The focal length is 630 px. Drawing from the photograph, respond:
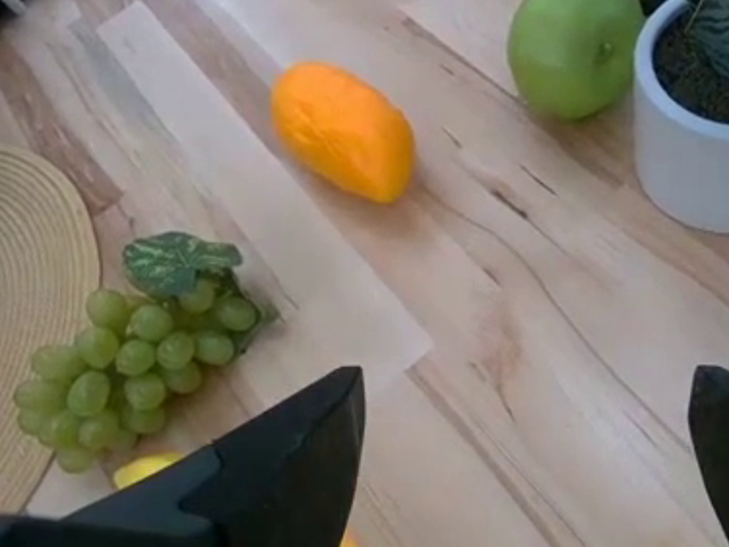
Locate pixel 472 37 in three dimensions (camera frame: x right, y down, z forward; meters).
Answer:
(0.070, -0.152, 0.404)

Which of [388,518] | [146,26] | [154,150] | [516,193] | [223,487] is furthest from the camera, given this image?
[146,26]

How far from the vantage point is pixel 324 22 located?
463 mm

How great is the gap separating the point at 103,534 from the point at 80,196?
1.488 feet

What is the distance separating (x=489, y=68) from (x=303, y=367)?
21.2 cm

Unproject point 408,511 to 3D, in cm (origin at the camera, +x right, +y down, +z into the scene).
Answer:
(2.0, 10.7, 28.1)

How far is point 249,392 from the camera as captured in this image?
342 millimetres

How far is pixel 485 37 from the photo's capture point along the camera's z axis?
400 mm

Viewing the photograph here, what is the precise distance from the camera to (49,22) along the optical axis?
587 millimetres

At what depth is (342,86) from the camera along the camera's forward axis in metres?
0.35

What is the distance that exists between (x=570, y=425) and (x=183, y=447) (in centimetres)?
19.7

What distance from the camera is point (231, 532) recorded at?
0.206 feet

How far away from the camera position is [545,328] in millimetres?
296

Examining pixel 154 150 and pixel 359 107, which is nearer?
pixel 359 107

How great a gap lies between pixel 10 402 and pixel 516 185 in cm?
31.4

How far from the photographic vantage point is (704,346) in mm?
263

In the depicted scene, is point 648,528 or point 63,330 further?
point 63,330

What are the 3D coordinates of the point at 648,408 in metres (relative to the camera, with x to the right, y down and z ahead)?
(0.125, 0.060, 0.261)

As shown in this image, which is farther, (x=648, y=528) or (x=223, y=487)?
(x=648, y=528)

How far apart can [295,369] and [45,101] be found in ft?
1.10

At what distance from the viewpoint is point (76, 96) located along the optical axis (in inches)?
20.55

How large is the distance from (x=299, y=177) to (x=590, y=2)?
19.6 centimetres

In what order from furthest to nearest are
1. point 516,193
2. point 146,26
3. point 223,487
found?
1. point 146,26
2. point 516,193
3. point 223,487
